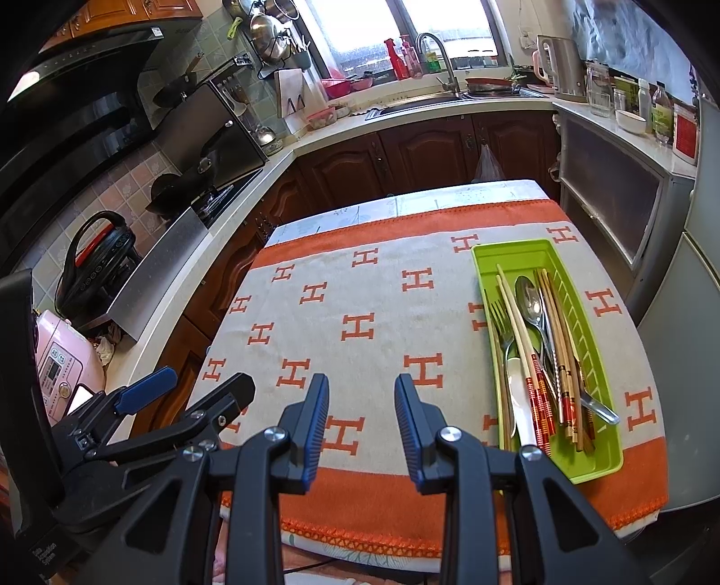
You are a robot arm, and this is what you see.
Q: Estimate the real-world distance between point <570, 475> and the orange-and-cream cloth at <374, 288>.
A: 359 mm
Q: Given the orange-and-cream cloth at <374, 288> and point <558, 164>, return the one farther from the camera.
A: Point <558, 164>
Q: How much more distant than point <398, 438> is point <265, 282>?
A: 272 mm
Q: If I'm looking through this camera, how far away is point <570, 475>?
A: 165 mm
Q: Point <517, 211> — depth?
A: 423 mm
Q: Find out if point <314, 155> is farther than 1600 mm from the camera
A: No
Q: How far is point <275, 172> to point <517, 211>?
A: 769 mm
